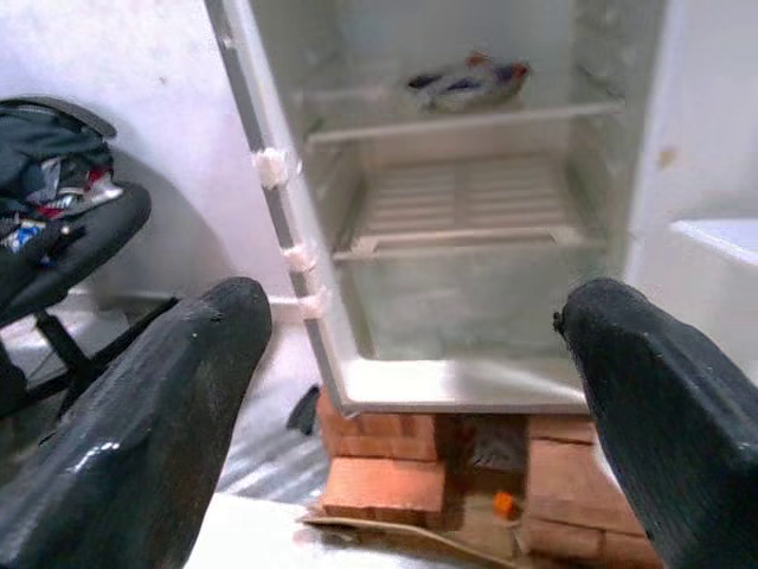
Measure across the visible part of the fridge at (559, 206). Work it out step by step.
True span ≈ 43.8 cm
Endpoints: (268, 206), (740, 206)
Span in pixels = 740 − 268 = 472 px
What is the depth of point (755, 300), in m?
0.338
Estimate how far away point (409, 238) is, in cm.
65.0
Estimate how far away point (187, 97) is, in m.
0.988
